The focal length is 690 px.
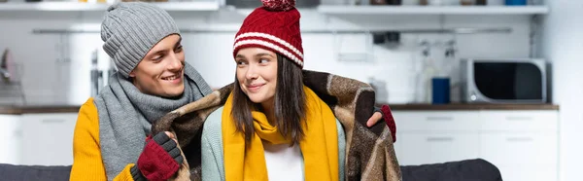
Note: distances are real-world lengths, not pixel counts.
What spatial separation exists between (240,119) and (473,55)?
3441 mm

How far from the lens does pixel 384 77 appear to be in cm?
477

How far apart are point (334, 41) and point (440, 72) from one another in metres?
0.75

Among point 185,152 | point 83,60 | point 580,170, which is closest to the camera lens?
point 185,152

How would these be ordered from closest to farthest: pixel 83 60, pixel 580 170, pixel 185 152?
pixel 185 152 → pixel 580 170 → pixel 83 60

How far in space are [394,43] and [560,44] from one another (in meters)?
1.07

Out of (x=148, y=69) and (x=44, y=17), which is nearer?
(x=148, y=69)

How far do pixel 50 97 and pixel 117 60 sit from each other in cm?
303

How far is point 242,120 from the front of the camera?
168 centimetres

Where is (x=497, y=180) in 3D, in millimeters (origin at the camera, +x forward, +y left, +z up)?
(2105, -627, -273)

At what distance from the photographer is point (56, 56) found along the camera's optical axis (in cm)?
470

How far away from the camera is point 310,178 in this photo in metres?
1.67

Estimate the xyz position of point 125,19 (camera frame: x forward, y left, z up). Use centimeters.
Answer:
(188, 45, 19)

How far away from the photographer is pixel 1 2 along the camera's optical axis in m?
4.54

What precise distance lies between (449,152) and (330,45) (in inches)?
43.2

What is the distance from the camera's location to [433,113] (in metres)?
4.23

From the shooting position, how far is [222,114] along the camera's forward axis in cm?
172

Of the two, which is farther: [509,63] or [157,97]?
[509,63]

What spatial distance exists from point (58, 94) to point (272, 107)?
11.1 feet

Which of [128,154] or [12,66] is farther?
[12,66]

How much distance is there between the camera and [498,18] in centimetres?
480

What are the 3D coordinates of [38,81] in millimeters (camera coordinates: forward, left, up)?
(4711, 1720, 63)

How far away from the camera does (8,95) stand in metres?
4.67
